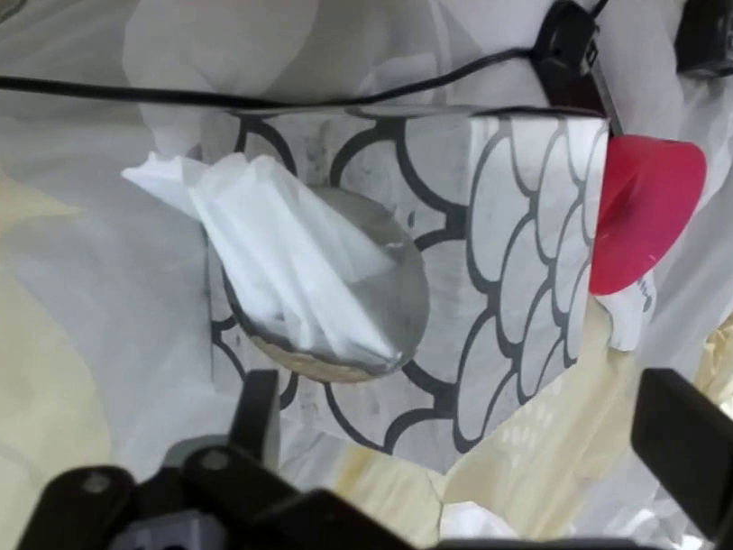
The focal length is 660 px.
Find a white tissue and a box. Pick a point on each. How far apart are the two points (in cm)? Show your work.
White tissue: pixel (293, 251), depth ≈ 19.7 cm
Box: pixel (481, 176), depth ≈ 19.4 cm
Difference in the image plane ≈ 5.9 cm
Depth difference = 19.7 − 19.4 = 0.3 cm
Total distance = √(difference in the image plane² + depth difference²) = √(5.9² + 0.3²) = 5.9 cm
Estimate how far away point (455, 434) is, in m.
0.213
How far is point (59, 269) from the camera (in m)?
0.234
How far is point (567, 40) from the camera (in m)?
0.402
